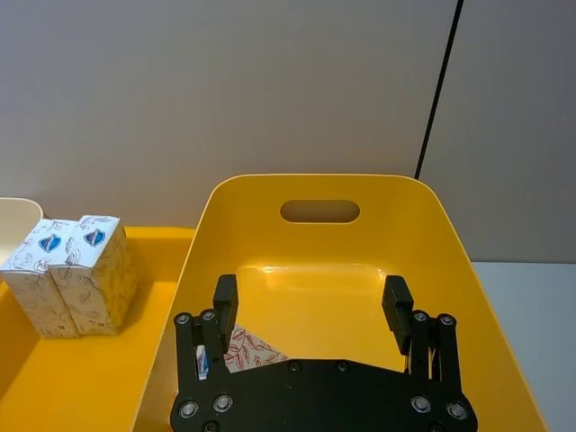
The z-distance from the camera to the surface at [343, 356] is 327 millimetres.
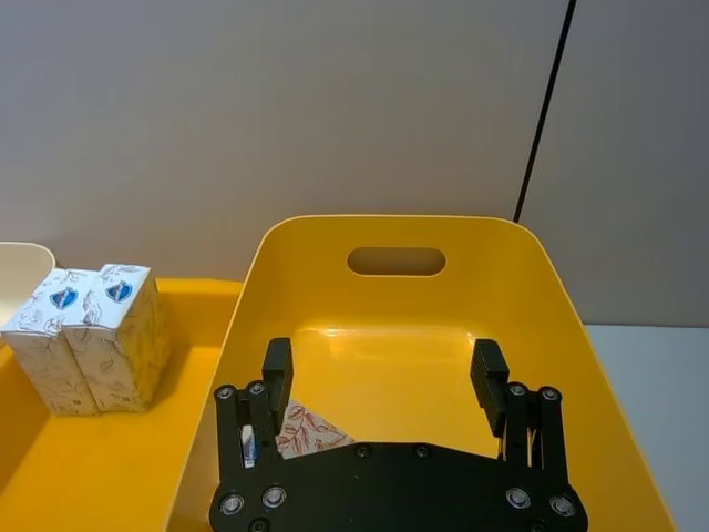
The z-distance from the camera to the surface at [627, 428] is 204 millimetres.
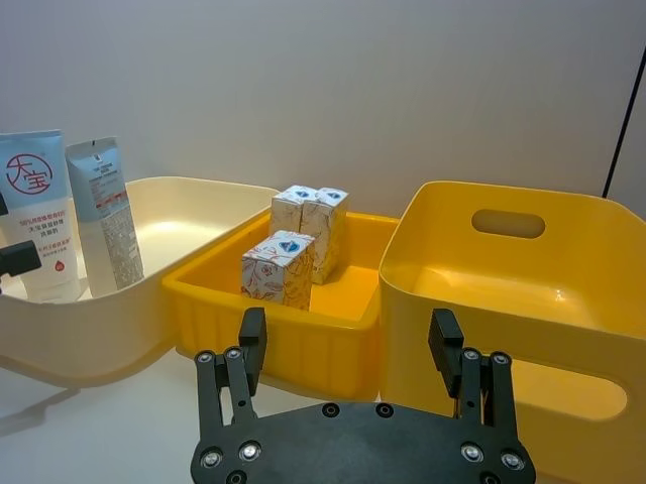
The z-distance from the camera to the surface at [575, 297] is 443 millimetres.
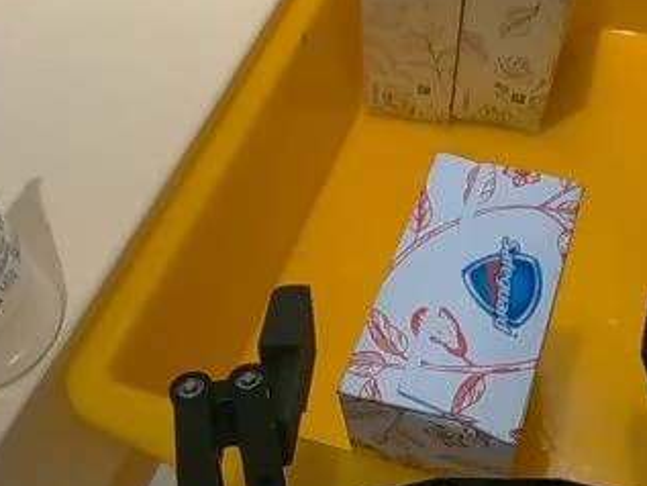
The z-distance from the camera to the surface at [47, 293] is 295 millimetres.
